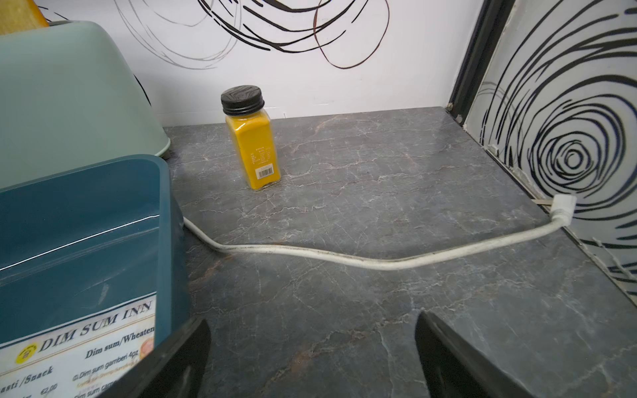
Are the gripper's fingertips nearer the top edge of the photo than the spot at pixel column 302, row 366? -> yes
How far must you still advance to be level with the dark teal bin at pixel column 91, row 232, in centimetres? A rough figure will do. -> 14 centimetres
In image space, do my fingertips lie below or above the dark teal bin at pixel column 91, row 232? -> below
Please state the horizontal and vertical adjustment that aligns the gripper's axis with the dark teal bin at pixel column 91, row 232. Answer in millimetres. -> 241 millimetres to the left and 51 millimetres down
